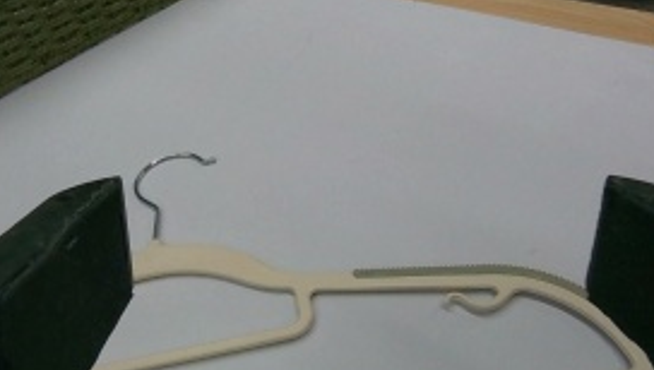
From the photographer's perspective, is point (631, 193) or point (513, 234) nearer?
point (631, 193)

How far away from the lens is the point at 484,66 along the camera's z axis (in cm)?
37.9

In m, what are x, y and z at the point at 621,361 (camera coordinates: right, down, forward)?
(0.118, 0.071, 0.214)

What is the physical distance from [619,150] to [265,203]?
0.670 feet

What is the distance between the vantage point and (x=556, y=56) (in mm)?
376

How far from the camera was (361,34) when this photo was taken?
0.432 m

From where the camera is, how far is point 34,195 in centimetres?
32.6

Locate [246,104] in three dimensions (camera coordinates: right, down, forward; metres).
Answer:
(-0.059, -0.059, 0.376)

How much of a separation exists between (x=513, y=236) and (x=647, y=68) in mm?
186

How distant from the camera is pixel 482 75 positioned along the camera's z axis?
37.0 cm

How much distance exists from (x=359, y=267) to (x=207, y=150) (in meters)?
0.140

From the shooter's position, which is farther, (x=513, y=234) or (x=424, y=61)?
(x=424, y=61)

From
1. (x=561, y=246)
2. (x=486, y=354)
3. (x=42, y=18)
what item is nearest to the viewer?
(x=486, y=354)

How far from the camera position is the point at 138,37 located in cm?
47.4

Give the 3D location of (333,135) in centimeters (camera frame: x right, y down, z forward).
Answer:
(0.4, -3.2, 33.9)

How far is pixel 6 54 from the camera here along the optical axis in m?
0.407

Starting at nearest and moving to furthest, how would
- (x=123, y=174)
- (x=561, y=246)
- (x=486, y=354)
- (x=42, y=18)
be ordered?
(x=486, y=354), (x=561, y=246), (x=123, y=174), (x=42, y=18)

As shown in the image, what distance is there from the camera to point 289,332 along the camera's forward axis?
9.25 inches

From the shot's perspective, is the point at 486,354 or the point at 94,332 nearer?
the point at 94,332

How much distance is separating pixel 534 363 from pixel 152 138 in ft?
0.883

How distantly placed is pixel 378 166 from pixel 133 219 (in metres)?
0.147

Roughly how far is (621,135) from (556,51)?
9.9 cm

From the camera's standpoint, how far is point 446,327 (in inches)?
9.13
